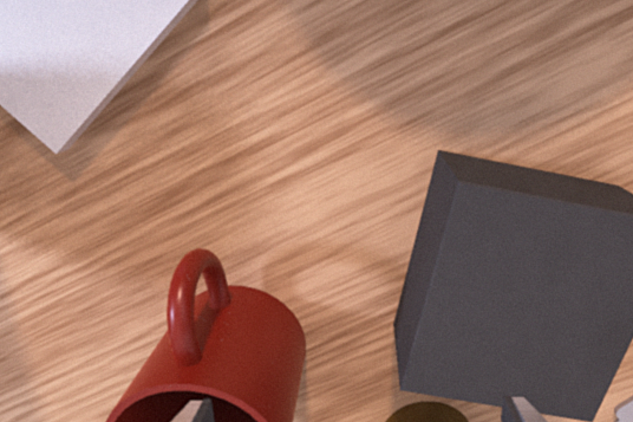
Input: How far does the hand have to reach forward to get level with the tile located at (41, 30)?
A: 12.2 cm
B: 20.9 cm
Output: A
Input: Which way to the key located at (627, 417) from the tool tip, left or right?
A: left
B: right
Output: B
Input: Left or right: which way must the jaws travel to line up with the tile located at (41, 30)?
A: left
B: right
Output: A
Input: Is the box located at (527, 285) left or right of the gripper, and by how much?
A: 6.7 cm to the left
B: 6.7 cm to the right
Output: B
Input: Is the mug located at (227, 367) left or right of the robot hand?
A: right
B: left
Output: B
